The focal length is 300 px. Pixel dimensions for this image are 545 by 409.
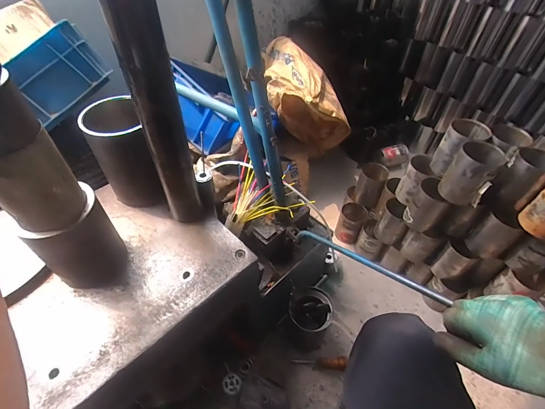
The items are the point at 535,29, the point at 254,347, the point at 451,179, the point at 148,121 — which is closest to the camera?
the point at 148,121

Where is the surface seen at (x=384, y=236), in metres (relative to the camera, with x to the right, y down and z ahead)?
(0.357, 0.102, 0.963)

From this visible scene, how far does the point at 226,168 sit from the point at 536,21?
1153mm

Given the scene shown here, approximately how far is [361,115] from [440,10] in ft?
1.560

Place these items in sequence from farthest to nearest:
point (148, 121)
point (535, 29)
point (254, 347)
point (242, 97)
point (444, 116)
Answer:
1. point (444, 116)
2. point (535, 29)
3. point (254, 347)
4. point (242, 97)
5. point (148, 121)

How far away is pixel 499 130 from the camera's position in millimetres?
794

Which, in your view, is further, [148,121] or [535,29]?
[535,29]

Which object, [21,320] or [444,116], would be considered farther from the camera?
[444,116]

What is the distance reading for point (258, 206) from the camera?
740 millimetres

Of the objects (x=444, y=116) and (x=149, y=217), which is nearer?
(x=149, y=217)

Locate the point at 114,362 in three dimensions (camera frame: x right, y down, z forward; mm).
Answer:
(-233, 233, 447)

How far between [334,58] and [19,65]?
3.680 feet

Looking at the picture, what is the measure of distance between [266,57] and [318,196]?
0.626m

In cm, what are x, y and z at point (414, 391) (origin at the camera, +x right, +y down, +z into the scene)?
(18.4, 24.3, 39.3)

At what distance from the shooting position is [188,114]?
0.842 metres

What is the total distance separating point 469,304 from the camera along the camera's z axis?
1.208 feet

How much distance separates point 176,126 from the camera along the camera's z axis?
0.483m

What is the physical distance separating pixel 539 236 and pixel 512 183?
0.431 ft

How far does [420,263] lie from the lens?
0.958m

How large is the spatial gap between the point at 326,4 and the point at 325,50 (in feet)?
0.601

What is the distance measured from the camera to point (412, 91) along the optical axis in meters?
1.399

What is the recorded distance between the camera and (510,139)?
77.0 cm

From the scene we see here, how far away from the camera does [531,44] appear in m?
1.055
